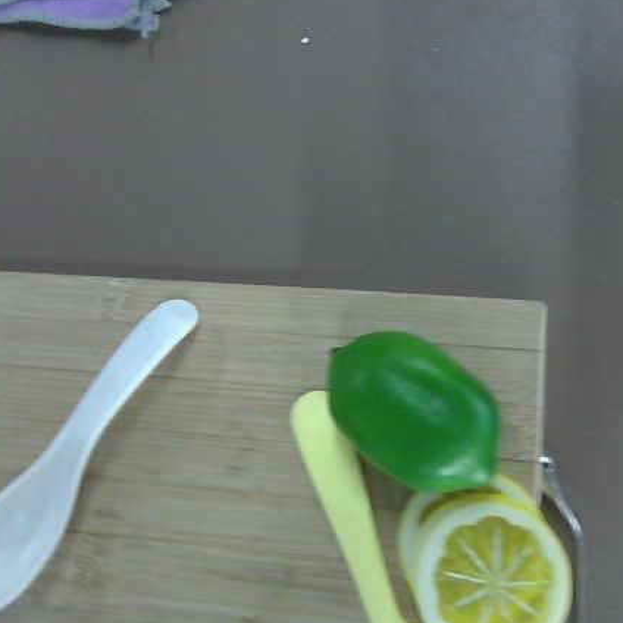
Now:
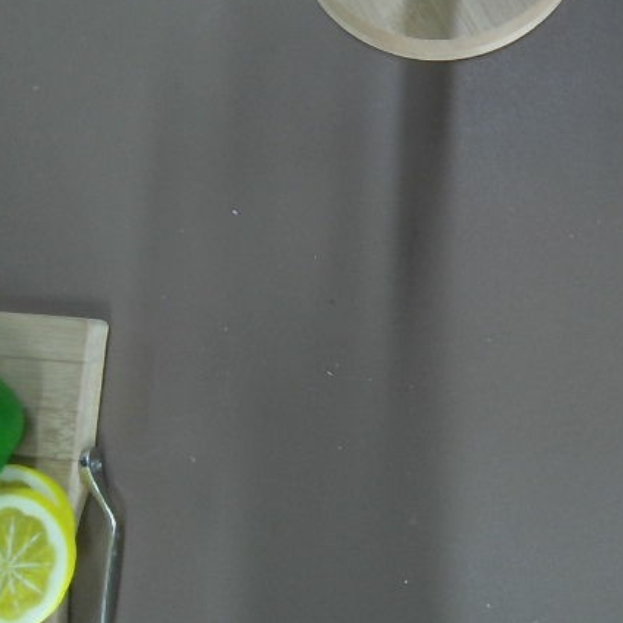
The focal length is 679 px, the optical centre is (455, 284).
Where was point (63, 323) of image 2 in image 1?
[513, 308]
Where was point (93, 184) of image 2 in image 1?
[512, 155]
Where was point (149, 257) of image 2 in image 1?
[583, 234]
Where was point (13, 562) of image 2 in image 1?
[503, 579]
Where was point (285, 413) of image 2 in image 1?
out of view
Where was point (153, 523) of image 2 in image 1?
[611, 534]
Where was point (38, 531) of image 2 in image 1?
[529, 544]
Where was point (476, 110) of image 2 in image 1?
out of view
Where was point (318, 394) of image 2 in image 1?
out of view
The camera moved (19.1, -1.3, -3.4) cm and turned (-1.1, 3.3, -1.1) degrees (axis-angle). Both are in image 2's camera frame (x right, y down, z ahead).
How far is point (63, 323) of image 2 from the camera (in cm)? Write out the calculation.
In image 1: (513, 308)
Lens distortion: small
With the camera's turn undone = (513, 308) rotated by (1.1, -3.3, 1.1) degrees = (473, 296)
Disparity in x = 473 - 63 = 410 px
Pixels from centre = 473 - 455 = 18 px
Depth = (focal length * move right - pixels from centre * move ahead) / disparity = (679 * 19.1 - 18 * (-3.4)) / 410 = (12968.9 - (-61.2)) / 410 = 13030.1 / 410 = 31.8 cm
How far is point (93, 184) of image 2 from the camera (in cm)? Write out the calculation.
In image 1: (512, 155)
Lens distortion: small
With the camera's turn undone = (512, 155) rotated by (1.1, -3.3, 1.1) degrees = (475, 143)
Disparity in x = 475 - 93 = 382 px
Pixels from centre = 475 - 455 = 20 px
Depth = (focal length * move right - pixels from centre * move ahead) / disparity = (679 * 19.1 - 20 * (-3.4)) / 382 = (12968.9 - (-68)) / 382 = 13036.9 / 382 = 34.1 cm
